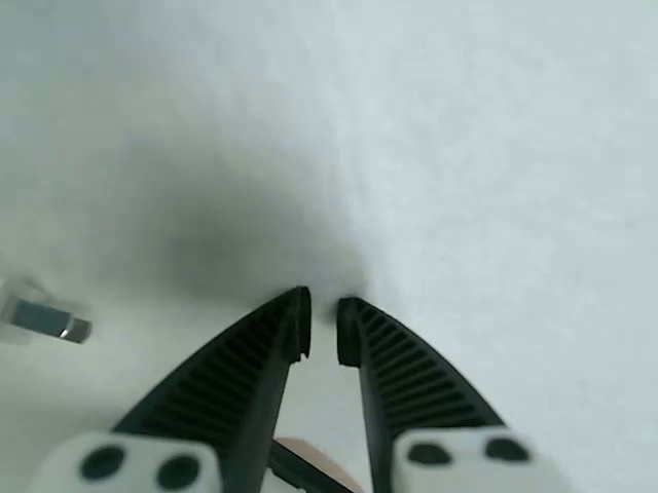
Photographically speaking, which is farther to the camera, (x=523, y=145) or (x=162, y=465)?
(x=523, y=145)

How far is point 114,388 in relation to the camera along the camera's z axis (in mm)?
140

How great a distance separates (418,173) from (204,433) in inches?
2.59

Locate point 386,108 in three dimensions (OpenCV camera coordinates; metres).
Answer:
(0.009, -0.028, 0.093)

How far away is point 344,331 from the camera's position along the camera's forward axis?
113mm

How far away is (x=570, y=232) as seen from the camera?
0.105m

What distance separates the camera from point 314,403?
0.457 ft

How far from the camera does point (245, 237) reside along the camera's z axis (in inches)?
4.37

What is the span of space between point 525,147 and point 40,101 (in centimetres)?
10.1

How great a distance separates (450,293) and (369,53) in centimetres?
6.0

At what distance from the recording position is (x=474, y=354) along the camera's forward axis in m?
0.126

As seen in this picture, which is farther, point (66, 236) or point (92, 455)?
point (66, 236)

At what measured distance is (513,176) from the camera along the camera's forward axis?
0.326ft

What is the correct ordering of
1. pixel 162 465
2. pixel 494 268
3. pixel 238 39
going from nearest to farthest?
pixel 162 465 → pixel 238 39 → pixel 494 268

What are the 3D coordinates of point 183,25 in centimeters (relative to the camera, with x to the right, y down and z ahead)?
(-2.9, -4.2, 8.8)

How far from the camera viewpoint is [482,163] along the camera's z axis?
9.8cm

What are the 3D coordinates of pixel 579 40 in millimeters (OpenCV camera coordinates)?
(44, -38, 86)

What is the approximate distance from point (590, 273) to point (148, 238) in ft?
0.349

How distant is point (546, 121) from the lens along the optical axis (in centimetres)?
9.3

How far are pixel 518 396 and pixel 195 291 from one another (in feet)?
0.311

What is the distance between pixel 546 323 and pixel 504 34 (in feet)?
0.234

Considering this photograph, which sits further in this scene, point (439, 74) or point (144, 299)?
point (144, 299)

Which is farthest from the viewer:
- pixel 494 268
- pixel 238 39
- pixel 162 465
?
pixel 494 268
